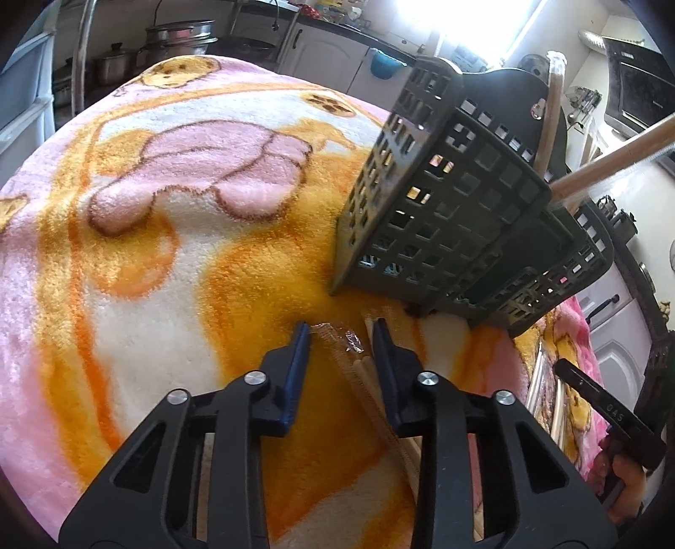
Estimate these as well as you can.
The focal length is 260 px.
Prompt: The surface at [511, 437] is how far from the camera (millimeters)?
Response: Roughly 47 mm from the viewpoint.

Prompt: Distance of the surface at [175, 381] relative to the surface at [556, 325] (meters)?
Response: Looks like 0.364 m.

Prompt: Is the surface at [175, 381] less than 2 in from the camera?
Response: No.

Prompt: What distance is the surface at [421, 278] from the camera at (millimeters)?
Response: It's roughly 135 mm from the lens.

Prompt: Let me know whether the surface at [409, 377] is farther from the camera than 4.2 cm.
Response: Yes.

